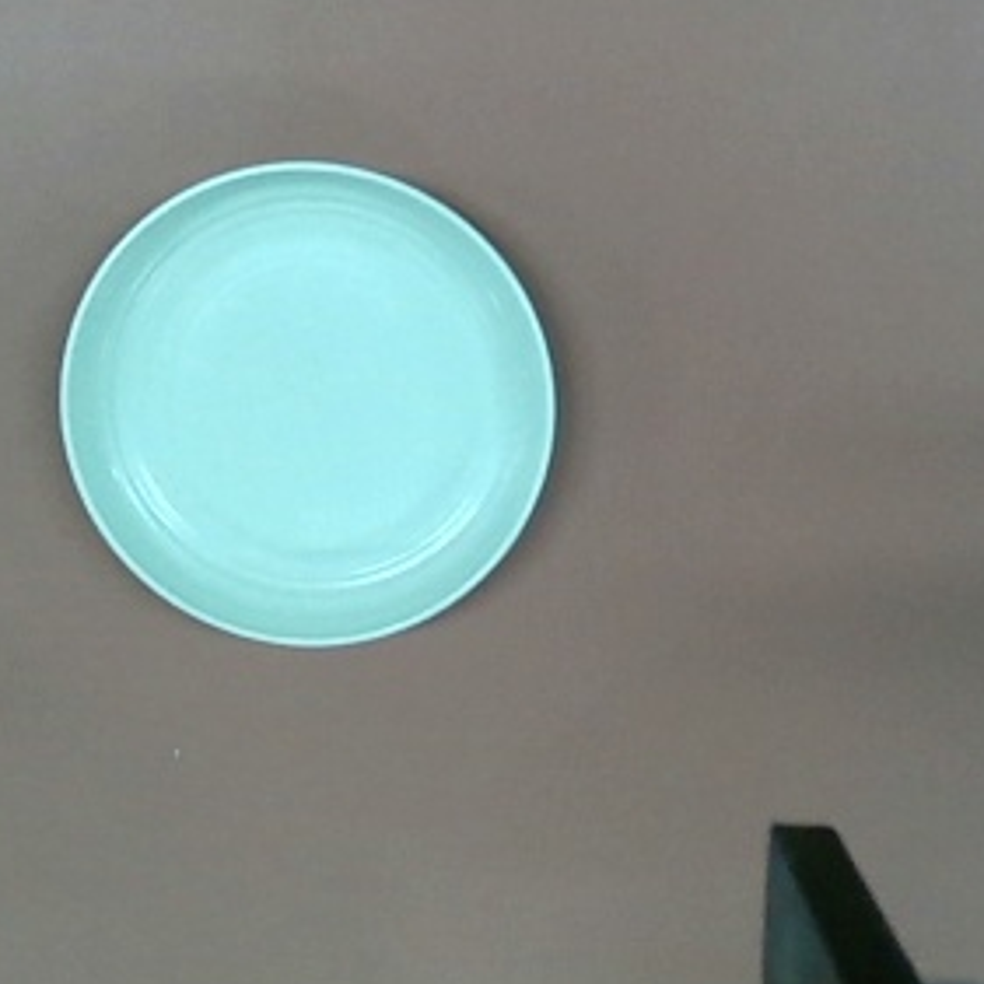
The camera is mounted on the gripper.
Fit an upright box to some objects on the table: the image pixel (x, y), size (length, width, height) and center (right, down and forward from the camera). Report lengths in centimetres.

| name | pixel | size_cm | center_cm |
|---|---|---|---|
| turquoise plate | [309, 404] | [19.4, 19.4, 2.1] | [-7.5, -3.5, 55.8] |

